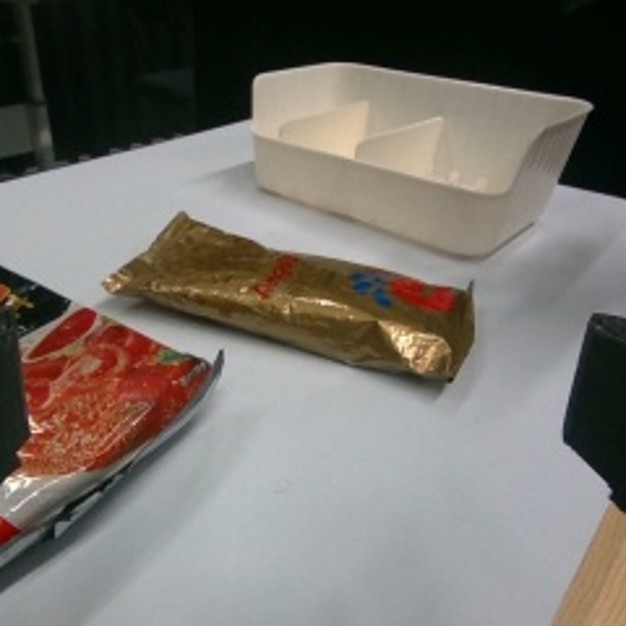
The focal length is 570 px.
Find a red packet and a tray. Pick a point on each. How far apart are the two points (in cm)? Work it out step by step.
Red packet: pixel (82, 392), depth ≈ 21.1 cm
Tray: pixel (421, 196), depth ≈ 38.8 cm
Difference across the image ≈ 21.2 cm
Depth difference = 38.8 − 21.1 = 17.7 cm
Straight-line distance = √(difference across the image² + depth difference²) = √(21.2² + 17.7²) = 27.6 cm
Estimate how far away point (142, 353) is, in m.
0.24
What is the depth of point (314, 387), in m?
0.28
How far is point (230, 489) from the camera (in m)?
0.22
